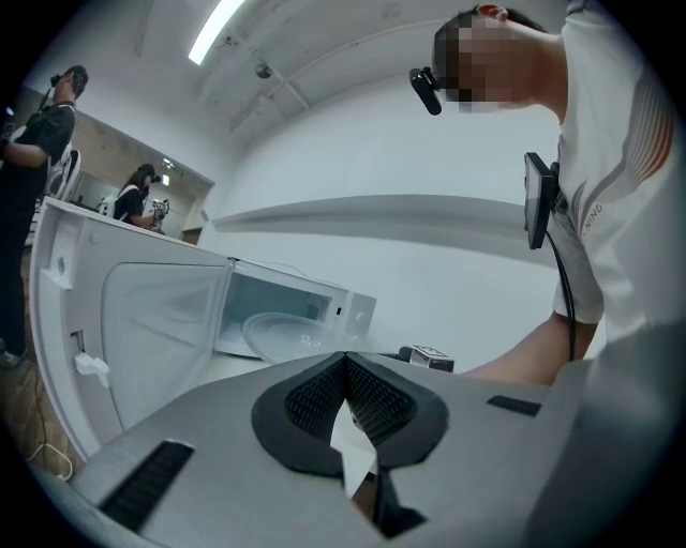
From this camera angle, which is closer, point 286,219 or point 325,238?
point 325,238

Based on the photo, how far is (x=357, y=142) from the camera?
873 millimetres

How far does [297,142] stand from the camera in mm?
1284

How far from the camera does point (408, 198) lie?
2.142 feet

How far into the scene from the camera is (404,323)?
680 millimetres

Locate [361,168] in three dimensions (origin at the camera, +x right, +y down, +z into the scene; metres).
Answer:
(0.092, -0.582, 0.793)

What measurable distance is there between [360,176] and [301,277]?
672 millimetres

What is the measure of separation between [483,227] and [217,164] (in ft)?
11.707

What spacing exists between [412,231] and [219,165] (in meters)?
3.268

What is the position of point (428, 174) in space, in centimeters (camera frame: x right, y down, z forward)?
(36.8, -44.2, 60.5)

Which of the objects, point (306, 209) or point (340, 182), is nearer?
point (340, 182)

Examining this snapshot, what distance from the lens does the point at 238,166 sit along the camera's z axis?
7.213ft

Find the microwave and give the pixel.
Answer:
(291, 305)

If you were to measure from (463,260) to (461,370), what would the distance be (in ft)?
1.521

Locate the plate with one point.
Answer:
(284, 333)

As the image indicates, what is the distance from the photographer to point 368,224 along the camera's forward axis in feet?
2.891

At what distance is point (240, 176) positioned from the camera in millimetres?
1919

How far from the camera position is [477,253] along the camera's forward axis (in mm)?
586

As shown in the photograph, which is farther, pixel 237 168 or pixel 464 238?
pixel 237 168
